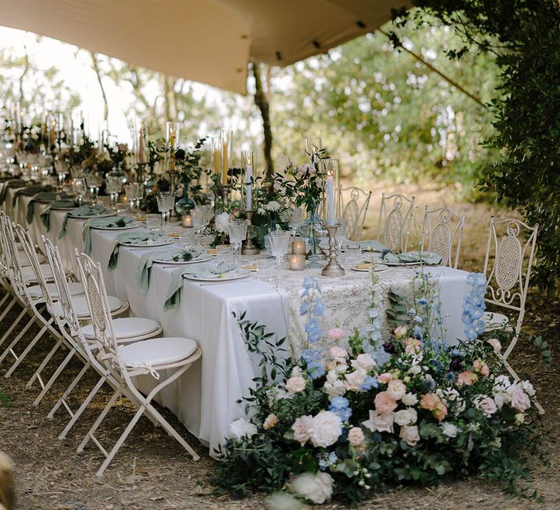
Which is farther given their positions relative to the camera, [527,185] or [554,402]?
[527,185]

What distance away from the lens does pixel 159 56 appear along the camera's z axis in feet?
26.7

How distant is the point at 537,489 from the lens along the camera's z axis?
312 centimetres

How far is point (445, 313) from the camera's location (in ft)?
11.9

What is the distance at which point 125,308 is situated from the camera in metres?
4.18

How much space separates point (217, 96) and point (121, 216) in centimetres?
995

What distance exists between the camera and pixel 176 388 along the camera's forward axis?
381 centimetres

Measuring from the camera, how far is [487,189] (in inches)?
209

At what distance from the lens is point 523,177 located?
5019 mm

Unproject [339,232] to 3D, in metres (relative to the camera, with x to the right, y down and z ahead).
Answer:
(0.29, -0.11, 3.86)

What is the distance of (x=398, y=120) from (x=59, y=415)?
10.0m

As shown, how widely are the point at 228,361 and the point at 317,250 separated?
999 mm

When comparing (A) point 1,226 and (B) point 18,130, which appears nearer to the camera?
(A) point 1,226

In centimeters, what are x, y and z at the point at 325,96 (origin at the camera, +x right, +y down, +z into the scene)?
(82, -288, 1433)

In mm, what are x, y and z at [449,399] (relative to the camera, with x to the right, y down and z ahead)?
(679, 577, 3159)

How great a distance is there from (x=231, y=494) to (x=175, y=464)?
16.6 inches

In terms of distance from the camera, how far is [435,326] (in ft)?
11.7

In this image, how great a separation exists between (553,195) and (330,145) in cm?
936

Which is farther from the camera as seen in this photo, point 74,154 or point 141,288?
point 74,154

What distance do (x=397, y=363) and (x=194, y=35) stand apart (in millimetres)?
5524

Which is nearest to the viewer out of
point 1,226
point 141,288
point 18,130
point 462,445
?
point 462,445

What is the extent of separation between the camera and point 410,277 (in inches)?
139

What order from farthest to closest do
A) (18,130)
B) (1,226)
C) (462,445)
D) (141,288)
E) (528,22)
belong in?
(18,130) > (528,22) > (1,226) > (141,288) > (462,445)
